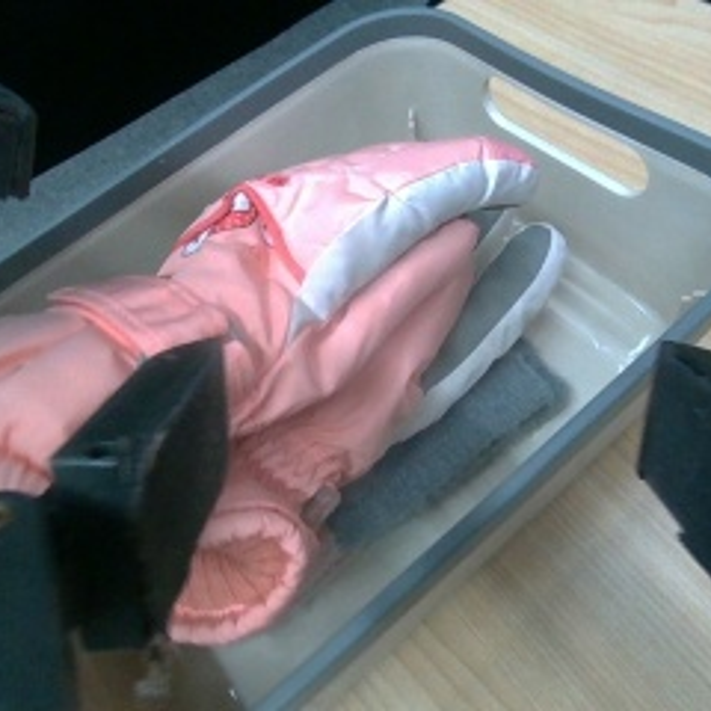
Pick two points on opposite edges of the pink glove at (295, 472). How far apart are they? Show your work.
True span ~ 14.8 cm
Opposite edges: (185, 642), (459, 220)
Span in the image = sqrt((459 - 185)**2 + (642 - 220)**2) = 503 px
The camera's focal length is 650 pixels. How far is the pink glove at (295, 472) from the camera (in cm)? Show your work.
Distance = focal length * true span / span in the image = 650 * 14.8 / 503 = 19.1 cm
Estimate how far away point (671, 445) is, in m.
0.091
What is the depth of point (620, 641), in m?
0.217
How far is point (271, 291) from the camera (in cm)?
17.1
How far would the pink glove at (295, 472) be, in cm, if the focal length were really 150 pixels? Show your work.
Distance = focal length * true span / span in the image = 150 * 14.8 / 503 = 4.4 cm
